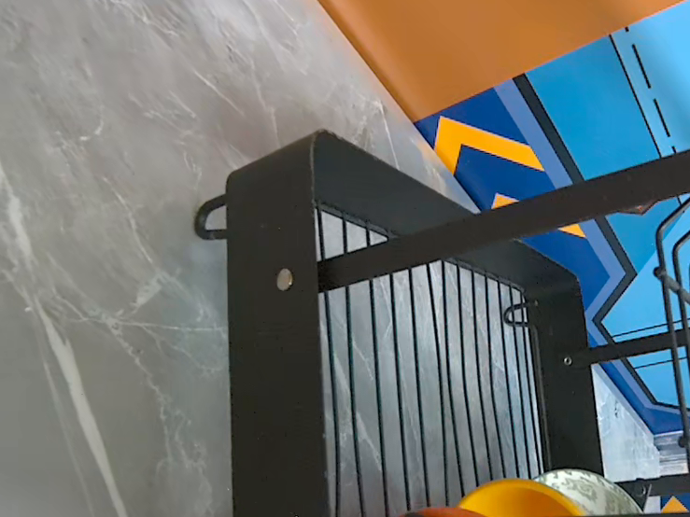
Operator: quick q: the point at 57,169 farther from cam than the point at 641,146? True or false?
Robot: false
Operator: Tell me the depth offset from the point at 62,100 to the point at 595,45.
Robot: 0.126 metres
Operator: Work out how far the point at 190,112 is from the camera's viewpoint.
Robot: 0.328 metres
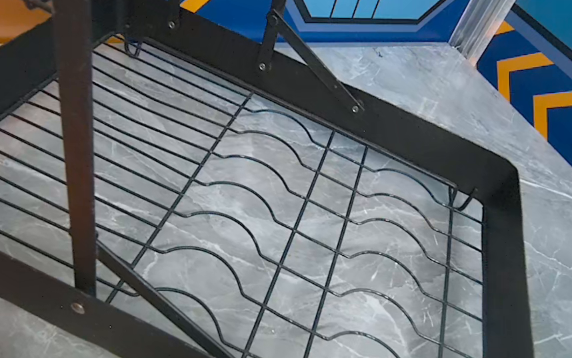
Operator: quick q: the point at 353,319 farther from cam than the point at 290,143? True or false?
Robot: false
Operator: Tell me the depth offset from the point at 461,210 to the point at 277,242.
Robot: -0.087 metres
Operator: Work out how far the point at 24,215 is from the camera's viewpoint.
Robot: 0.320 metres
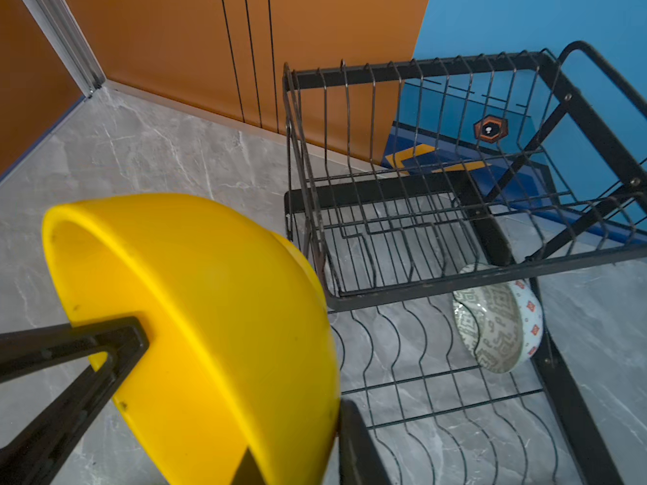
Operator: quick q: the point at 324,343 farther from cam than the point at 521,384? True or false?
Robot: false
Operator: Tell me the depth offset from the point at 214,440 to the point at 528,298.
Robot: 0.205 metres
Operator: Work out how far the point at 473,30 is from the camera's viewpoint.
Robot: 0.384 metres
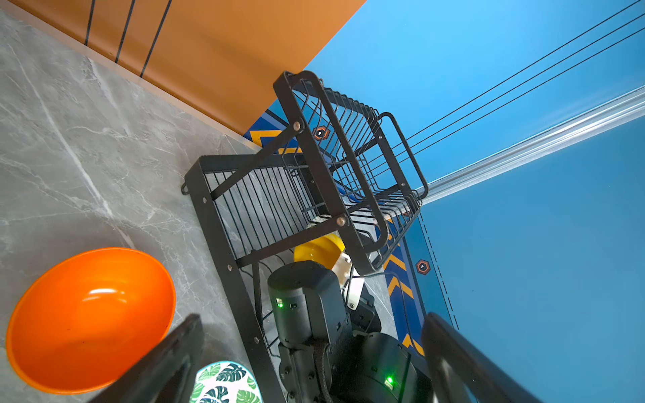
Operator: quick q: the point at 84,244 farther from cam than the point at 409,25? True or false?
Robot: false
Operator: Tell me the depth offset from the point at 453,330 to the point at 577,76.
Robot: 0.391 metres
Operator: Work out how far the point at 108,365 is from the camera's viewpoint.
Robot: 0.213 metres
